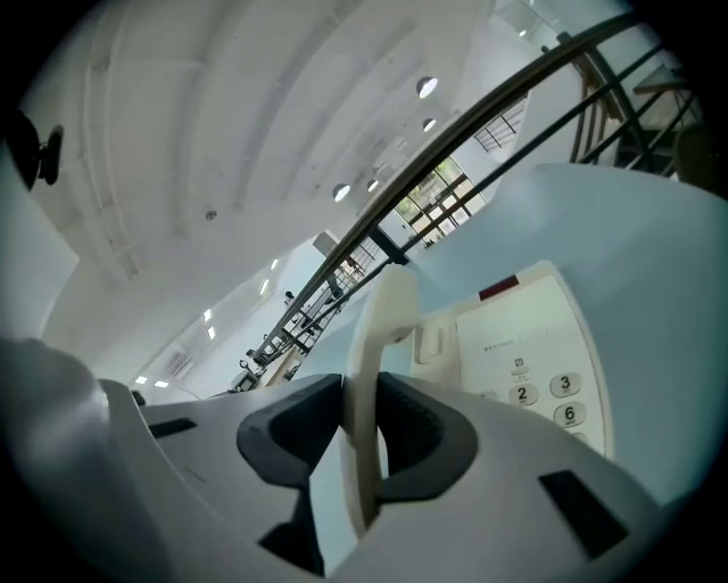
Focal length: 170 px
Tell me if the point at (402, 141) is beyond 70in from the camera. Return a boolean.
True
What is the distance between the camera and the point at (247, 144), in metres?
2.210m
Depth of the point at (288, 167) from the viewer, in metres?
3.594m
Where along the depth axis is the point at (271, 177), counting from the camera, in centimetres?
342.7cm
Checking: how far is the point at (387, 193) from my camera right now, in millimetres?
629mm
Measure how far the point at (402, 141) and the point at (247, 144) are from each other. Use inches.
182.8in
